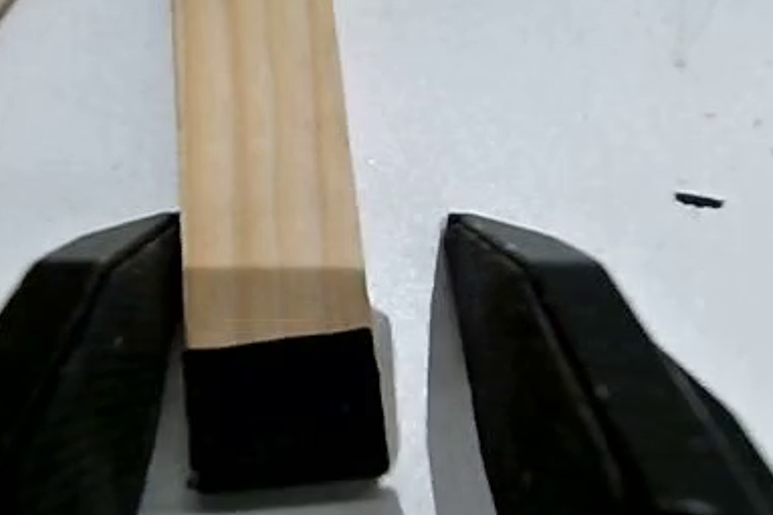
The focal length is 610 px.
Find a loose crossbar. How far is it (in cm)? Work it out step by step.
Pixel: (255, 35)
Edges: (176, 84), (342, 76)
Size in pixels = √((342 - 176)² + (84 - 76)²) = 166 px
Physical size ≈ 2.6 cm
Depth = focal length × physical size / size in pixels = 610 × 2.6 / 166 = 9.6 cm
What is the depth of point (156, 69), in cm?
10.8
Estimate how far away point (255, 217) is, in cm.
9.0
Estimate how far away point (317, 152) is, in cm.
9.3
